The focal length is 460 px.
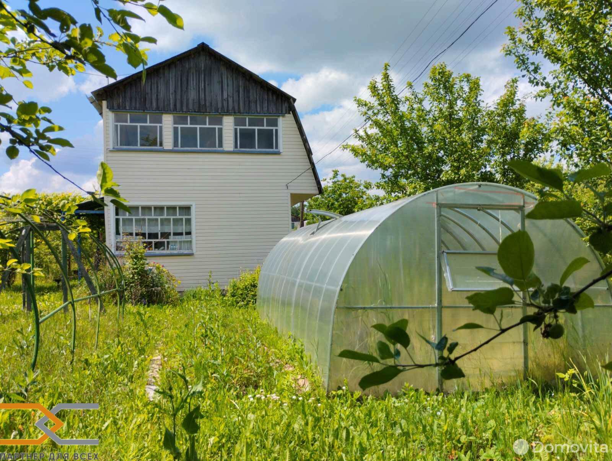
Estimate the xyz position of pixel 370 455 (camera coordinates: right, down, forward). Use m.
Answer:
(0.46, 1.60, 3.28)

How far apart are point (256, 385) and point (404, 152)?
11717 mm

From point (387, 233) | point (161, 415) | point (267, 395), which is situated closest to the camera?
point (161, 415)

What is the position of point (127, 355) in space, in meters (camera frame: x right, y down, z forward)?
(-2.15, 1.50, 5.52)

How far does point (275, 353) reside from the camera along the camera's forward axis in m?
6.37

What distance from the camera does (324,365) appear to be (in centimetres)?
522

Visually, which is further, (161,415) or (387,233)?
(387,233)

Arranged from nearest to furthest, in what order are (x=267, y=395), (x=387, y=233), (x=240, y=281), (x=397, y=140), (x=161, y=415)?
(x=161, y=415) → (x=267, y=395) → (x=387, y=233) → (x=240, y=281) → (x=397, y=140)

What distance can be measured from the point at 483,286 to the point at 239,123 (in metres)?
10.8

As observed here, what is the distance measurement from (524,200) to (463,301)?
152cm

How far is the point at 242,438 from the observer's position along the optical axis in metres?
3.30

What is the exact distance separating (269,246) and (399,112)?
6.40m

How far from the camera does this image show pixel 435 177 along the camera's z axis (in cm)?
1529

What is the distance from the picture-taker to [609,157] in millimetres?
7105

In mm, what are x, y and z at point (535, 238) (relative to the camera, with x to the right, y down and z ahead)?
(2866, 100, 5727)

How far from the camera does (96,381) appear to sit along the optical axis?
4.43m

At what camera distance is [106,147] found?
44.4ft

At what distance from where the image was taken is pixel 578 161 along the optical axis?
781 centimetres

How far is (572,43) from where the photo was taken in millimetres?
7695

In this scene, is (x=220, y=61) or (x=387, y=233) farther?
(x=220, y=61)

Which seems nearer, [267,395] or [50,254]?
[267,395]

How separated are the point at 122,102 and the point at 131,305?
6.61m

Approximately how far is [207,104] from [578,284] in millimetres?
11579
